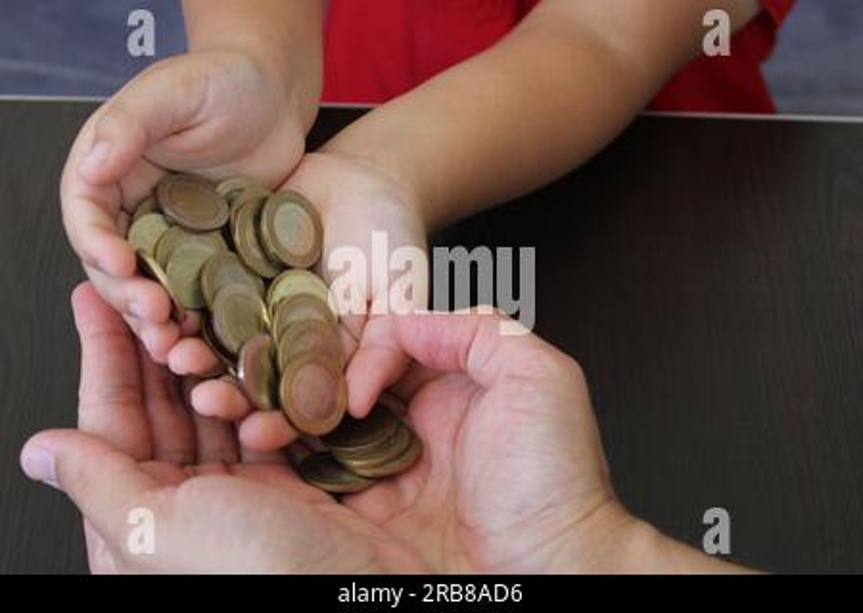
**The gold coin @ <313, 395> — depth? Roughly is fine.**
approximately 60 centimetres

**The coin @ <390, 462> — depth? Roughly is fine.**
approximately 59 centimetres

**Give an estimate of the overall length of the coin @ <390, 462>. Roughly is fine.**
approximately 2 centimetres

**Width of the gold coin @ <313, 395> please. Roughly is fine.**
approximately 3 centimetres

